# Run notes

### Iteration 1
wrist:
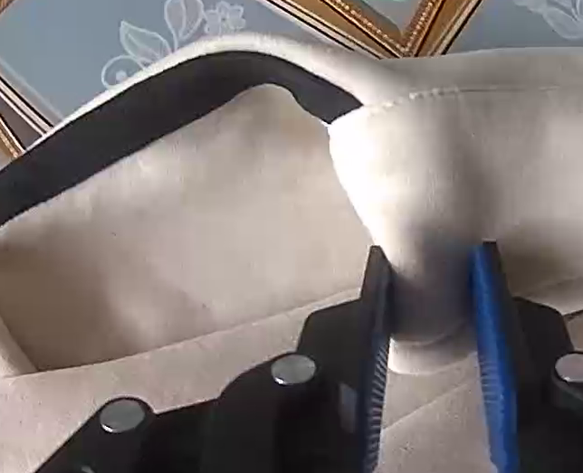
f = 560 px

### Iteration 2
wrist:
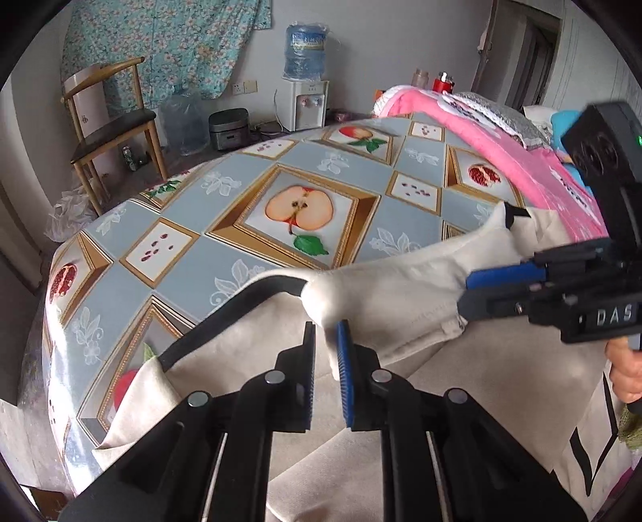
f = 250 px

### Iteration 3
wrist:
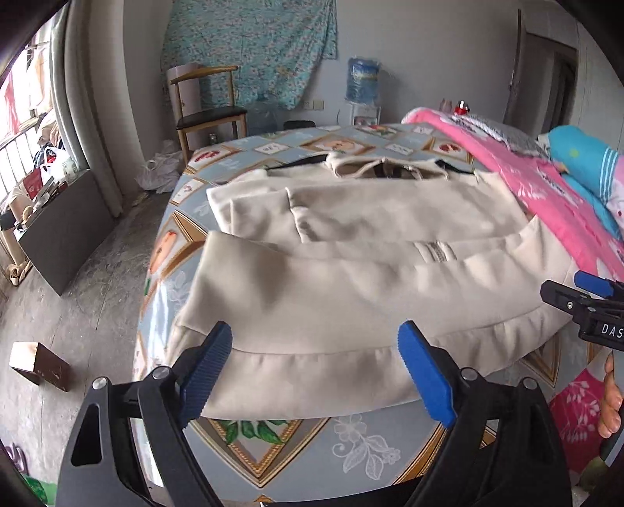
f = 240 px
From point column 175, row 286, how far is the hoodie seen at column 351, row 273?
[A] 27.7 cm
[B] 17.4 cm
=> B
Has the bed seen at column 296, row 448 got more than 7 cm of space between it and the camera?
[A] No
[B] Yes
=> B
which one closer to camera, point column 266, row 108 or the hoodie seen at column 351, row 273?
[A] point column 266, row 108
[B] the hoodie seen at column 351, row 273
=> B
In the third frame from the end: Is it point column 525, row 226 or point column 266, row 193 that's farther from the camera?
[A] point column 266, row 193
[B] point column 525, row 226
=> A
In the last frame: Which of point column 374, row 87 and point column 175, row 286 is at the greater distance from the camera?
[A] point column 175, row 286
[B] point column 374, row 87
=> B
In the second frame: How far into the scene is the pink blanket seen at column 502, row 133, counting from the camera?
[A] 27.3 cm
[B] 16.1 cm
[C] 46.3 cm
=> C
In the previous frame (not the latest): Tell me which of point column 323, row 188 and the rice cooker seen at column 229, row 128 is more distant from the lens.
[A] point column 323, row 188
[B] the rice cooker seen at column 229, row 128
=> B
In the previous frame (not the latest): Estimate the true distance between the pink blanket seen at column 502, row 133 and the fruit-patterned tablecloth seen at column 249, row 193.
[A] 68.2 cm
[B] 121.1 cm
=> A
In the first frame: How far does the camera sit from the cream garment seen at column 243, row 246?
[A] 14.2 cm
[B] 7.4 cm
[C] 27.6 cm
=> A
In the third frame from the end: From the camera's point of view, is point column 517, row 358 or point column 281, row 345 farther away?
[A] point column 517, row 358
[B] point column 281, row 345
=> B
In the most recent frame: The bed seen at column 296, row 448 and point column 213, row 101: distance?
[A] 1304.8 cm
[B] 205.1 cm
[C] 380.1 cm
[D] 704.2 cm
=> B
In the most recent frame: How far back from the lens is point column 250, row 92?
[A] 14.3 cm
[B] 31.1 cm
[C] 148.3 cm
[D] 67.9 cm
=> C
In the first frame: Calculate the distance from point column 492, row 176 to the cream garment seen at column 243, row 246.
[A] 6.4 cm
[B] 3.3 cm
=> A
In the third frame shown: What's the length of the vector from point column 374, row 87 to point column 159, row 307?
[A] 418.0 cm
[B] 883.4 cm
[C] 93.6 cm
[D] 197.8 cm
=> D
